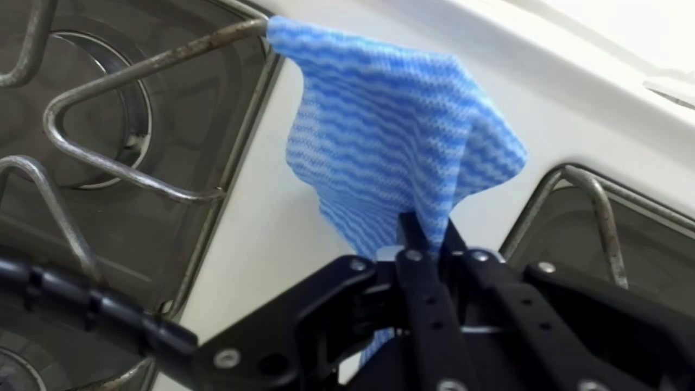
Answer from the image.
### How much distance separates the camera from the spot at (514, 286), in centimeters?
10.3 cm

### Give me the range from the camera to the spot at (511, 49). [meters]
0.224 m

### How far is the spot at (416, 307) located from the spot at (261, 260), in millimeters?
182 mm

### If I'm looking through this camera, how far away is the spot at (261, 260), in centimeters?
26.0 cm

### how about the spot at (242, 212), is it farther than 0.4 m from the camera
no

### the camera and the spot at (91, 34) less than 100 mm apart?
no

